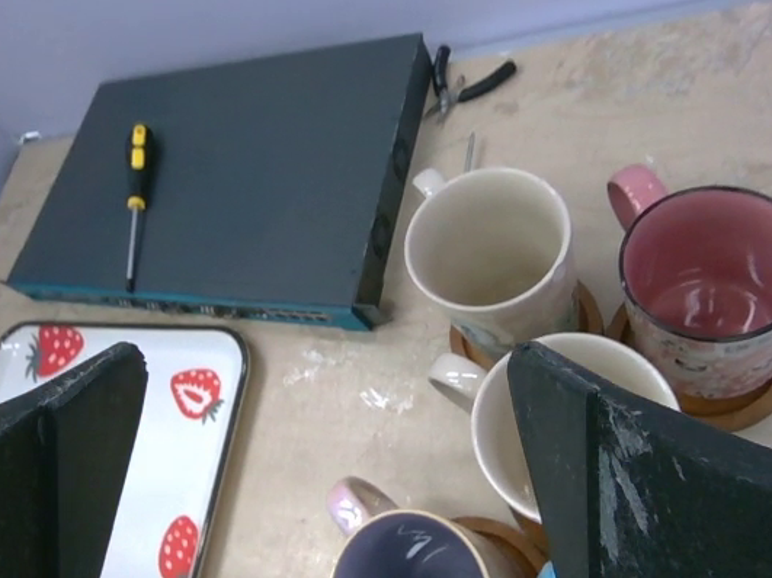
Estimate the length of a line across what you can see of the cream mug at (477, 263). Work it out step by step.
Actual span: about 9.2 cm
Edge pixels: (406, 263), (573, 263)
Apparent span = 573 - 406 = 167 px
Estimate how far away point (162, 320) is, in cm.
63.5
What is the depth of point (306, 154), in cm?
59.0
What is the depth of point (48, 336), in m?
0.695
